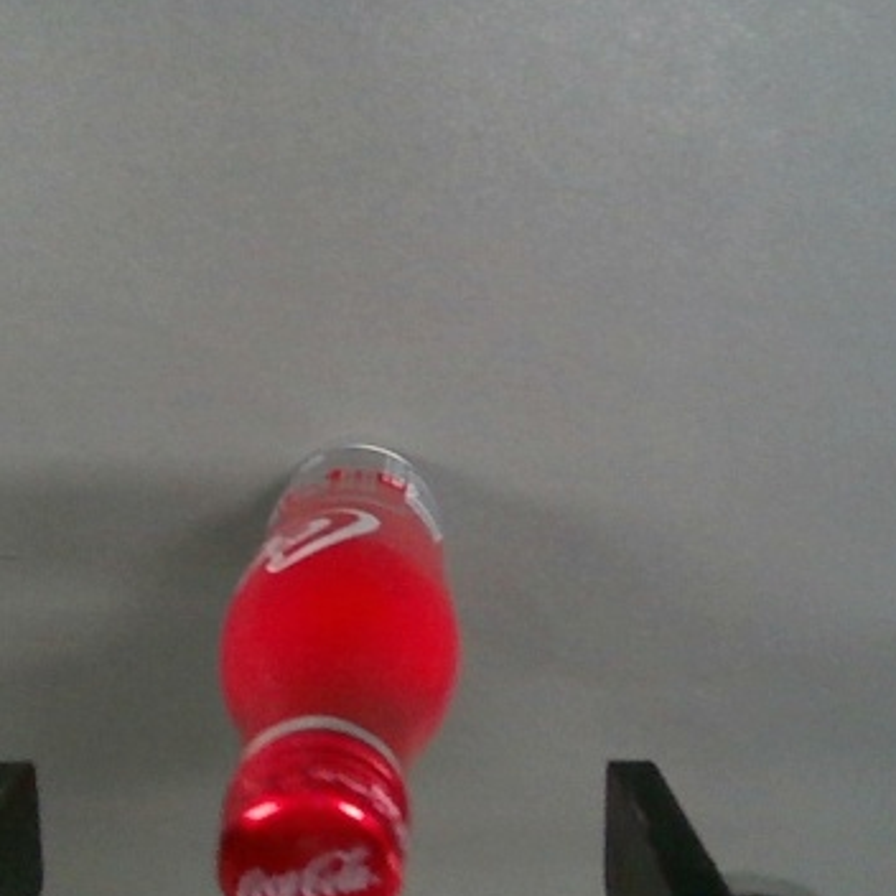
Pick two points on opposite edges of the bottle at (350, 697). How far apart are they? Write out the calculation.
True size ≈ 4.2 cm
Edges: (224, 696), (448, 698)
Size in pixels = sqrt((448 - 224)^2 + (698 - 696)^2) = 224 px
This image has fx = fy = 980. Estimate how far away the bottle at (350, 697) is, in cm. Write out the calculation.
Depth = focal length * true size / size in pixels = 980 * 4.2 / 224 = 18.4 cm
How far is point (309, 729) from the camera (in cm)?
14.5
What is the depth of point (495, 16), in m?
0.282
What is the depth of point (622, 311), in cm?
29.8
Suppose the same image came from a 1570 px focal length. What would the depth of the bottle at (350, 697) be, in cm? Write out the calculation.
Depth = focal length * true size / size in pixels = 1570 * 4.2 / 224 = 29.4 cm
